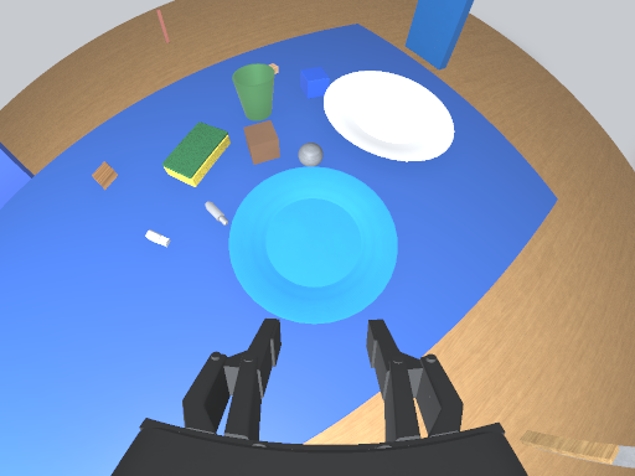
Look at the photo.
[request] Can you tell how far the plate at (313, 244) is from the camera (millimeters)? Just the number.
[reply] 394
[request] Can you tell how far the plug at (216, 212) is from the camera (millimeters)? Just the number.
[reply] 395
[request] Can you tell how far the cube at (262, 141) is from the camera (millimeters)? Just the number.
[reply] 409
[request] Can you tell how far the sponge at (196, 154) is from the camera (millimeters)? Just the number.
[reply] 415
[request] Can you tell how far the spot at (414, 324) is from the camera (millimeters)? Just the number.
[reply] 361
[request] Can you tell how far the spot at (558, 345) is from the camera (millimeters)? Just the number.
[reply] 1219
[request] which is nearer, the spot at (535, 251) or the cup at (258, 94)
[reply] cup at (258, 94)
